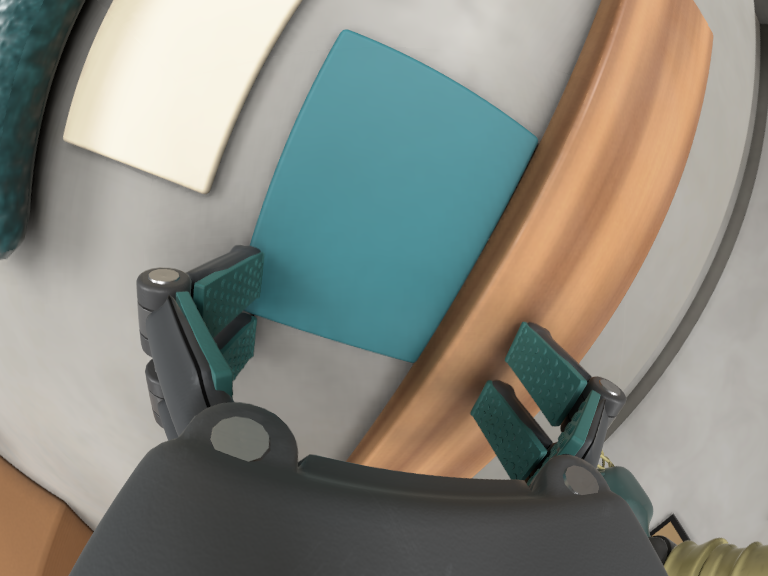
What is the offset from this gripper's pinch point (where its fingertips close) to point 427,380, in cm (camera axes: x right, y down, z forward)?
(1.9, 1.9, 0.7)

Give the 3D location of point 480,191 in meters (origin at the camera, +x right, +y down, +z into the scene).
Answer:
(0.038, -0.038, 0.114)

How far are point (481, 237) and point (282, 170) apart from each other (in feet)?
0.271

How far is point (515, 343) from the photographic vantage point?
0.124m

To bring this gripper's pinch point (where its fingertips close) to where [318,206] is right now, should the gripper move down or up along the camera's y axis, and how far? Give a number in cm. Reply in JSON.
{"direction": "up", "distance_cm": 5.2}

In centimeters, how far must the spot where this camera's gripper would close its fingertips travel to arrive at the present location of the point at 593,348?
15.3

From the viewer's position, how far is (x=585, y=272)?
0.121 m

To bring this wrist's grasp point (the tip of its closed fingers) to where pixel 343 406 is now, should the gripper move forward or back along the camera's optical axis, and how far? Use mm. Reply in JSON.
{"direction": "forward", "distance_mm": 32}

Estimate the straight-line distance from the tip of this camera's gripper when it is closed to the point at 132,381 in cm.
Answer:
15.6

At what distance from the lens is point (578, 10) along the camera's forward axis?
0.082 meters

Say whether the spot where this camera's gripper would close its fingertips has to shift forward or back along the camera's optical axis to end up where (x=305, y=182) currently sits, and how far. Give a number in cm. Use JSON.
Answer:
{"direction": "back", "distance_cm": 2.4}

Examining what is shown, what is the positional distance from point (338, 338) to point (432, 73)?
115 millimetres

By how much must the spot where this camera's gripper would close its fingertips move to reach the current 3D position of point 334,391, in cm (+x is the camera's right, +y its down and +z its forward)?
(-2.7, 3.2, 2.7)

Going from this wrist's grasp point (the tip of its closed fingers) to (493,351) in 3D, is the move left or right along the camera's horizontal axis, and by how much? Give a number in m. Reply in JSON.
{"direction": "right", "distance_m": 0.049}

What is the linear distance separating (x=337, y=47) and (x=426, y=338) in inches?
4.99

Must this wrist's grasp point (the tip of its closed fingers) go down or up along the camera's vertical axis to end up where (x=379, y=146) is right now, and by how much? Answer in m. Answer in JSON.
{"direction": "up", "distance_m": 0.073}

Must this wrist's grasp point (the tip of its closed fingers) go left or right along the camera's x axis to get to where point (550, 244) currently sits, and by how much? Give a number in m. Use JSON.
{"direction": "right", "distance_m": 0.067}

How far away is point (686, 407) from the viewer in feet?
4.011

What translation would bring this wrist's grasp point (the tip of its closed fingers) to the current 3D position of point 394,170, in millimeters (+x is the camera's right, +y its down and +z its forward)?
(3, -65, -21)

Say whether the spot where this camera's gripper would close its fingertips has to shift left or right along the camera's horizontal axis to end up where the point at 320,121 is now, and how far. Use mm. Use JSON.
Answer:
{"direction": "left", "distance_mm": 23}
